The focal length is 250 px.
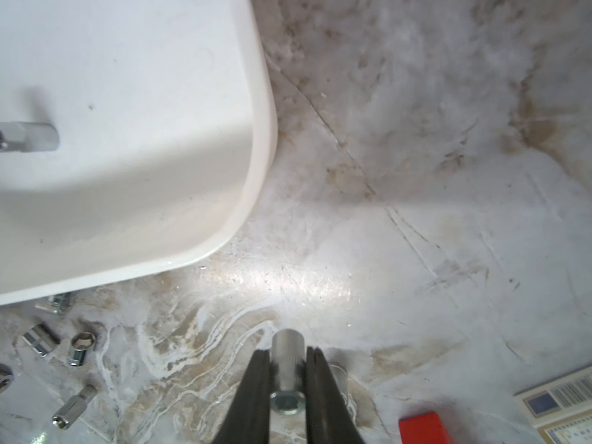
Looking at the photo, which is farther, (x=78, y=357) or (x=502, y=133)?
(x=78, y=357)

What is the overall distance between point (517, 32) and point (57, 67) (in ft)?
0.79

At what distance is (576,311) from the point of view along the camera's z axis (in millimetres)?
143

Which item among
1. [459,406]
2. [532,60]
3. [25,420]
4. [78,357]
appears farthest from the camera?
[25,420]

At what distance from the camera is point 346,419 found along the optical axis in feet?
0.21

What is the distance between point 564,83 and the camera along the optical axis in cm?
11.5

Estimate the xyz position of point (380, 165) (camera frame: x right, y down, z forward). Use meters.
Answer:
(0.046, -0.029, 0.136)

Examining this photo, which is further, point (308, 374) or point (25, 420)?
point (25, 420)

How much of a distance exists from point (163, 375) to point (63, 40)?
0.23m

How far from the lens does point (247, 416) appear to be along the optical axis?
63 mm

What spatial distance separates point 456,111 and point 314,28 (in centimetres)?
7.9

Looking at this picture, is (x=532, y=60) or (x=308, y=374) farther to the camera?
(x=532, y=60)

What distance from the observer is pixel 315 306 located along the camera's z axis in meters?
0.17

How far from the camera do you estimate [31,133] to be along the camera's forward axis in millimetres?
143

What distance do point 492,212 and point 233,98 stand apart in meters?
0.15

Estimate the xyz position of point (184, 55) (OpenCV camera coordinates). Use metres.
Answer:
(-0.060, -0.083, 0.131)

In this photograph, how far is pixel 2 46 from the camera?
5.69 inches

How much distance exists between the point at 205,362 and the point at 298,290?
10.2 cm

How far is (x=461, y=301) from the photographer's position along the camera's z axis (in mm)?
152

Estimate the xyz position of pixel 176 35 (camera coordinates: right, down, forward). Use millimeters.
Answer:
(-63, -91, 129)

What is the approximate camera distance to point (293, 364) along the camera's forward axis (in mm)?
83

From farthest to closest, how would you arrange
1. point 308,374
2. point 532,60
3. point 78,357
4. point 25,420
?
1. point 25,420
2. point 78,357
3. point 532,60
4. point 308,374

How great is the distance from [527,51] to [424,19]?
0.05 meters
